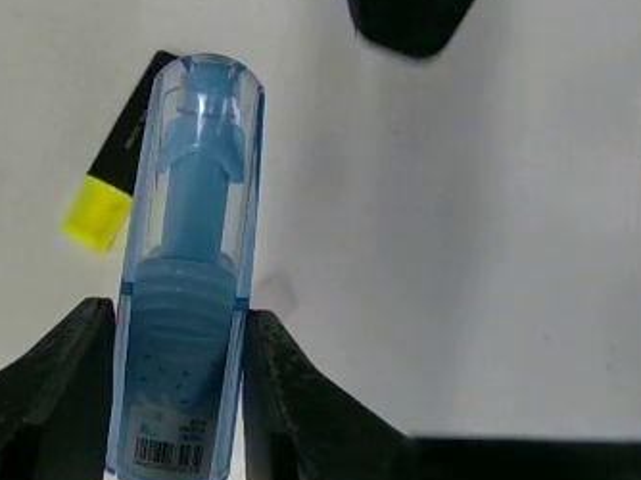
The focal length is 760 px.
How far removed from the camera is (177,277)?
0.451ft

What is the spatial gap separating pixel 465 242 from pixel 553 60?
3.81 inches

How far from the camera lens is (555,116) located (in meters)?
0.370

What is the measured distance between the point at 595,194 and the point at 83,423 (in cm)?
30.8

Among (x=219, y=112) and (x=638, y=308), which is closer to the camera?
(x=219, y=112)

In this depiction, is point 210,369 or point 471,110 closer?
point 210,369

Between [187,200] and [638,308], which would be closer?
[187,200]

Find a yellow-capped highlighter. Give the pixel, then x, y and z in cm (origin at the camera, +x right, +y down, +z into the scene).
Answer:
[108,185], at (-10.3, -2.7, 35.5)

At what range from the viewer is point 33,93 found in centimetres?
37.9

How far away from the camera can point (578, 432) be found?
1.151 feet

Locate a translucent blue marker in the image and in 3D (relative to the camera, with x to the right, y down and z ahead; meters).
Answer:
(185, 254), at (-0.025, 0.003, 0.139)

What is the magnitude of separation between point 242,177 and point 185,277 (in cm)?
2.1

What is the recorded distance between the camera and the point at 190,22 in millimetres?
382

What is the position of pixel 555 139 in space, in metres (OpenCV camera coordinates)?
(0.107, -0.047, 0.369)

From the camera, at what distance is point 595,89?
372 mm

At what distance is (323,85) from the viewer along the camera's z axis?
37.6 cm

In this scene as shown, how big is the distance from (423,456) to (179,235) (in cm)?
10.8

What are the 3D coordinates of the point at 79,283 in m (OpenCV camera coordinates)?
(-0.120, 0.022, 0.365)

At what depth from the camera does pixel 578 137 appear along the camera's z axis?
1.210 ft
